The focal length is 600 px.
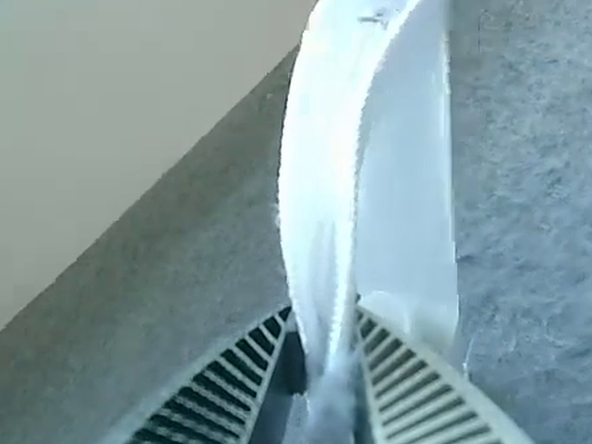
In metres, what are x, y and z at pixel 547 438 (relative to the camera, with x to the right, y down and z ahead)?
(0.114, 0.098, 0.265)

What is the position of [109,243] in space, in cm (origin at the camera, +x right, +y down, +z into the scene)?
(-16.9, 2.0, 55.3)

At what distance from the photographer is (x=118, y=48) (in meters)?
0.509

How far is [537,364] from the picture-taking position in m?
0.287

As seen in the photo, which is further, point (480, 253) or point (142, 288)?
point (142, 288)

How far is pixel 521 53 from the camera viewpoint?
42.2 cm

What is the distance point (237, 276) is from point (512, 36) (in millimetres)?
271

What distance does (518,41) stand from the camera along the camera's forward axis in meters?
0.431

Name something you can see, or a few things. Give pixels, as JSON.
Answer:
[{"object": "pouch", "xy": [371, 168]}]

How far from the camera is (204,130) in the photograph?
22.88 inches

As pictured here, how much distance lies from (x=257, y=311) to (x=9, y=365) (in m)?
0.247

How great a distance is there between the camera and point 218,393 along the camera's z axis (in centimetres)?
10.3

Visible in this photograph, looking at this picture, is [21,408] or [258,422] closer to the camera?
[258,422]

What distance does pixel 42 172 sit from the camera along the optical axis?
20.42 inches

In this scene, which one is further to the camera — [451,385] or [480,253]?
[480,253]

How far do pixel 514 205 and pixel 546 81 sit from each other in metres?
0.104

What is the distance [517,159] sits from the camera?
36.8 cm

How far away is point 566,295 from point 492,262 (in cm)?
4.5
